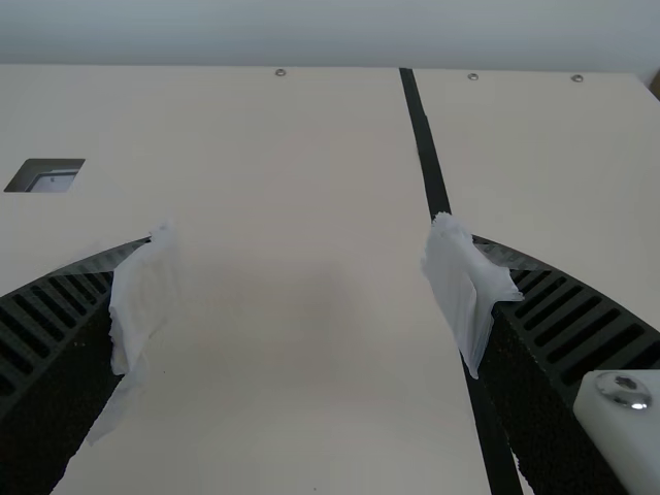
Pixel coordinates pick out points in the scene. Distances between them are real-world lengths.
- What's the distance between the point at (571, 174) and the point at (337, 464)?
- 0.362 meters
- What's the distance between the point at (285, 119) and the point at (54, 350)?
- 0.430 meters
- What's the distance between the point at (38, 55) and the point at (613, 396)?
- 0.753 meters
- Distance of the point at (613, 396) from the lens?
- 0.060 meters
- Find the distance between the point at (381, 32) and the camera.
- 0.558 meters
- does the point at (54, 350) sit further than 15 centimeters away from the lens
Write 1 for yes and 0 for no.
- 0
